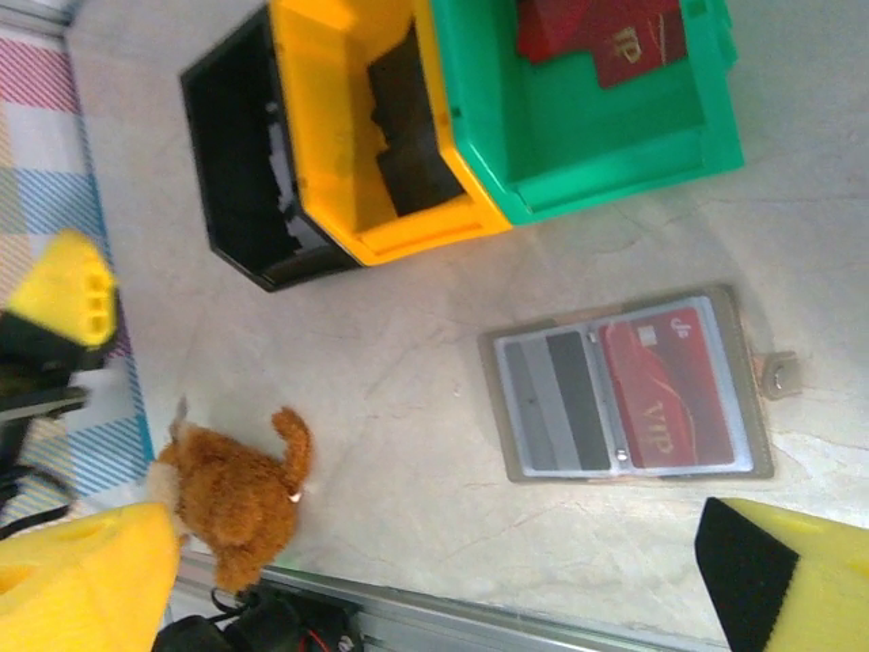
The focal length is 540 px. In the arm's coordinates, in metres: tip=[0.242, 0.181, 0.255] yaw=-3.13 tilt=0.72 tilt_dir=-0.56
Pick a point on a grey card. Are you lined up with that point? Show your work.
Grey card: pixel (557, 402)
Spot straight below the gripper: (701, 356)
Error right in the image ≈ -0.079 m
Error up in the image ≈ -0.035 m
Image right, in the arm's axes = (cos(yaw), sin(yaw)) = (cos(-3.13), sin(-3.13)) = (-1.000, -0.012)
Image up, in the arm's axes = (-sin(yaw), cos(yaw)) = (0.012, -1.000)
Move = error right × image right + error up × image up = -0.079 × (-1.000, -0.012) + (-0.035) × (0.012, -1.000) = (0.079, 0.036) m
Goal = tip + move = (0.242, 0.181) + (0.079, 0.036) = (0.321, 0.217) m
Distance to move = √(0.079² + 0.036²) = 0.087 m
Lined up (within 0.02 m)? 0.087 ≥ 0.02, so no
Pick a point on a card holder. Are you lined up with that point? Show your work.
Card holder: pixel (625, 387)
Spot straight below the gripper: (701, 356)
Error right in the image ≈ -0.038 m
Error up in the image ≈ -0.021 m
Image right, in the arm's axes = (cos(yaw), sin(yaw)) = (cos(-3.13), sin(-3.13)) = (-1.000, -0.012)
Image up, in the arm's axes = (-sin(yaw), cos(yaw)) = (0.012, -1.000)
Move = error right × image right + error up × image up = -0.038 × (-1.000, -0.012) + (-0.021) × (0.012, -1.000) = (0.038, 0.021) m
Goal = tip + move = (0.242, 0.181) + (0.038, 0.021) = (0.280, 0.202) m
Distance to move = √(0.038² + 0.021²) = 0.043 m
Lined up (within 0.02 m)? 0.043 ≥ 0.02, so no
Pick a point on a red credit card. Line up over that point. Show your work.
Red credit card: pixel (675, 389)
Spot straight below the gripper: (701, 356)
Error right in the image ≈ -0.012 m
Error up in the image ≈ -0.019 m
Image right, in the arm's axes = (cos(yaw), sin(yaw)) = (cos(-3.13), sin(-3.13)) = (-1.000, -0.012)
Image up, in the arm's axes = (-sin(yaw), cos(yaw)) = (0.012, -1.000)
Move = error right × image right + error up × image up = -0.012 × (-1.000, -0.012) + (-0.019) × (0.012, -1.000) = (0.012, 0.019) m
Goal = tip + move = (0.242, 0.181) + (0.012, 0.019) = (0.254, 0.200) m
Distance to move = √(0.012² + 0.019²) = 0.022 m
Already lined up (within 0.02 m)? 0.022 ≥ 0.02, so no
